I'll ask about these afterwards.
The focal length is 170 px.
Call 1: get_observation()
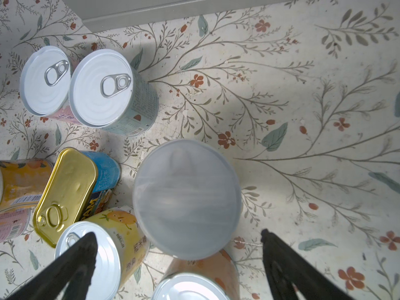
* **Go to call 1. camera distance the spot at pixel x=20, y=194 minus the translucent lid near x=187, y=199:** 6.6 cm
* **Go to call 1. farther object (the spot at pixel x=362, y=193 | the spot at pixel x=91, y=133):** the spot at pixel x=91, y=133
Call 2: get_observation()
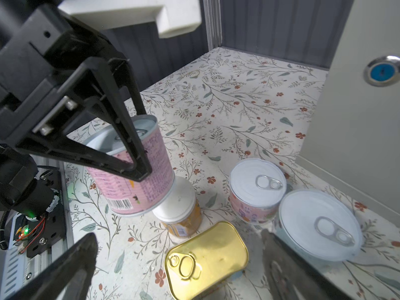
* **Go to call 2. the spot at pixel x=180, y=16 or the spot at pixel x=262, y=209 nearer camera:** the spot at pixel x=180, y=16
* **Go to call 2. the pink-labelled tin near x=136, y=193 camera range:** 13.7 cm
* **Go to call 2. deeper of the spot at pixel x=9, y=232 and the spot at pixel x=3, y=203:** the spot at pixel x=9, y=232
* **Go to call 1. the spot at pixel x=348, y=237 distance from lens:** 17.5 cm
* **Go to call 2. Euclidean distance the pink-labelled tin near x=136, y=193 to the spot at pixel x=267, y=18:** 66.9 cm
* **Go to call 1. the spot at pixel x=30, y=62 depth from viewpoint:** 17.0 cm
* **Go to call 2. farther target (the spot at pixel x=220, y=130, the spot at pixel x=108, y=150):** the spot at pixel x=220, y=130
